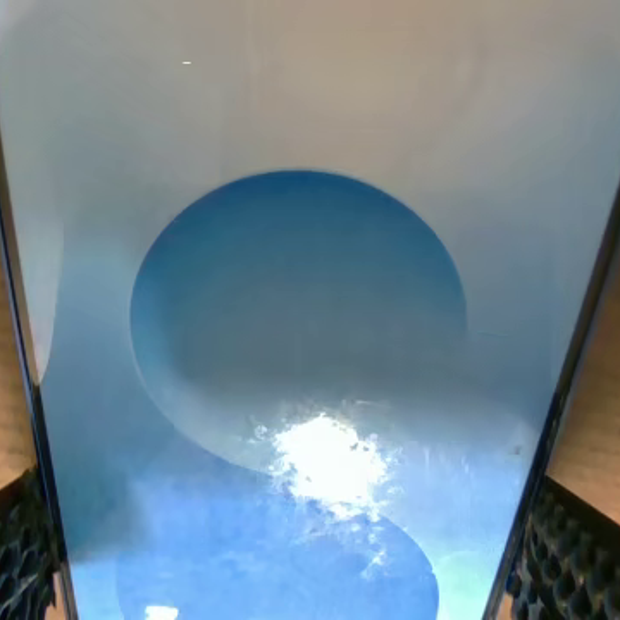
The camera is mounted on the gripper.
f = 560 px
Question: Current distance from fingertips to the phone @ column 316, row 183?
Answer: ~2.2in

